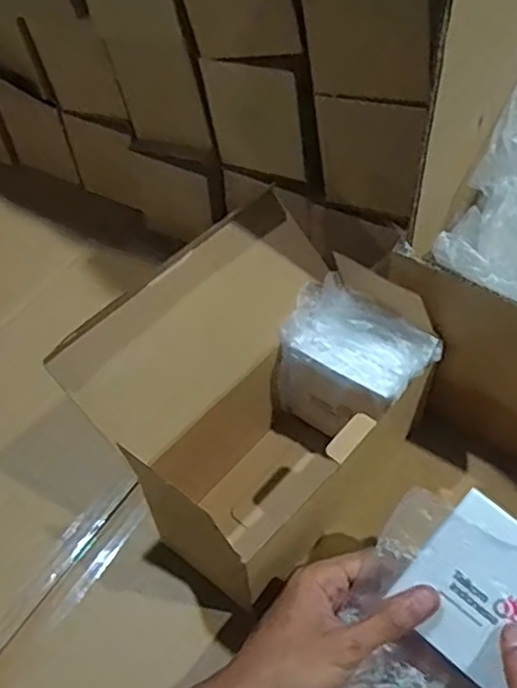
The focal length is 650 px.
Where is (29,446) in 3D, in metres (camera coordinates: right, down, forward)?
(-0.186, 0.083, 0.525)

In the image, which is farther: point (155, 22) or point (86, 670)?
point (155, 22)

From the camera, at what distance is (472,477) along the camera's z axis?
1.636ft

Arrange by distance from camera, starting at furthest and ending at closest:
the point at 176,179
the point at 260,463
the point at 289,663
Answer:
1. the point at 176,179
2. the point at 260,463
3. the point at 289,663

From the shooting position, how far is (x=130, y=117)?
635mm

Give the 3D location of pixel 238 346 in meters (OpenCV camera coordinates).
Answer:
(-0.014, 0.002, 0.472)

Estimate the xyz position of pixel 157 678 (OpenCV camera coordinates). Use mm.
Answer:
(-67, 222, 419)

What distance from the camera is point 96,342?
1.333 feet

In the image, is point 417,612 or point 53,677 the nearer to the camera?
point 417,612

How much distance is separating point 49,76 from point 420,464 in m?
0.492

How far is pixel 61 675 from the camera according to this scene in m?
0.421

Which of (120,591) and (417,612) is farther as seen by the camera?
(120,591)

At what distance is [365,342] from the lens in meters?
0.463

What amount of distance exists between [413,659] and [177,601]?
16.5 cm

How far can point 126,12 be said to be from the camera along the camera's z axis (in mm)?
560

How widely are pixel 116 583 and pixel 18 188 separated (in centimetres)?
47.7

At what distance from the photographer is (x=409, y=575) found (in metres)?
0.375

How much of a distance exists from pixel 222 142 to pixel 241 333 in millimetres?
200

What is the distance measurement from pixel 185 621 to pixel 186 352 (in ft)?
0.607

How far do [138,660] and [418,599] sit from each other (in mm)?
196

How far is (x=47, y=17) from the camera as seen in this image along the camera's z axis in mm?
599

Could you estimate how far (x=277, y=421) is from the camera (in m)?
0.529

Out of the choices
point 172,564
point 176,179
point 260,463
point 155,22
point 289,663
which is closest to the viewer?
point 289,663
